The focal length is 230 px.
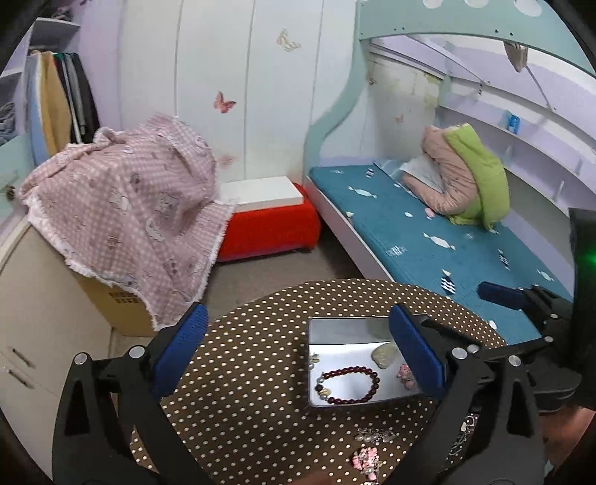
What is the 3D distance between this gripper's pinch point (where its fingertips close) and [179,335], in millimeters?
70

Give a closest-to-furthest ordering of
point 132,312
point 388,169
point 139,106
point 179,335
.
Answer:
1. point 179,335
2. point 132,312
3. point 139,106
4. point 388,169

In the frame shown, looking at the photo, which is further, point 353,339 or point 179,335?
point 353,339

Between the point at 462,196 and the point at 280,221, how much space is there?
101.4cm

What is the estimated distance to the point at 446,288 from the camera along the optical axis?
709 mm

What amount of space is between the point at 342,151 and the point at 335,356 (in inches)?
56.83

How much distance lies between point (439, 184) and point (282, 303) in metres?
1.24

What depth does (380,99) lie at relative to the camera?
50.50 inches

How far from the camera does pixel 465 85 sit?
3.682ft

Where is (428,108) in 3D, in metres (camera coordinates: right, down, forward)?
(1.056, -1.070, 1.408)

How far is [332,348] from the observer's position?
0.26m

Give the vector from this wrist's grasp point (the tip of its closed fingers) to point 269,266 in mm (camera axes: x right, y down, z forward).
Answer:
(-172, 121, 1205)

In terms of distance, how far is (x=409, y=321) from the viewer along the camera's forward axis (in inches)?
3.65

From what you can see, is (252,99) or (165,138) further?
(252,99)

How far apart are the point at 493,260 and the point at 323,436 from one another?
3.859 feet

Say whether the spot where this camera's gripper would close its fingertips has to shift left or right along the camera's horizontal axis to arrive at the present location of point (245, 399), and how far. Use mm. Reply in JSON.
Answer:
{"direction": "left", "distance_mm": 58}

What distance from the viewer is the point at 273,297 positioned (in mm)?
324

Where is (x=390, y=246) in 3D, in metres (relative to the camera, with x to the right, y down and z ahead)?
(0.379, 0.023, 0.885)

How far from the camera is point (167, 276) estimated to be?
66.2 cm

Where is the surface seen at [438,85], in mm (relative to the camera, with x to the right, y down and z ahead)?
(1150, -1271, 1285)

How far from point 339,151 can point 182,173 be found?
1030mm

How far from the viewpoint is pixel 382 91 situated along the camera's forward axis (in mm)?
1248

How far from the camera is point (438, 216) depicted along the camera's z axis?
111.8 centimetres

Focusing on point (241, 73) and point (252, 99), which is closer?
point (241, 73)

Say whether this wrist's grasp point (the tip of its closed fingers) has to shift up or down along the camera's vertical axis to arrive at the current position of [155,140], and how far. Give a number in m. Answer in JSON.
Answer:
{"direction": "up", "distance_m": 0.407}

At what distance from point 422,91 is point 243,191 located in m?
1.54

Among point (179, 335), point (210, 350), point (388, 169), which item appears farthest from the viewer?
point (388, 169)
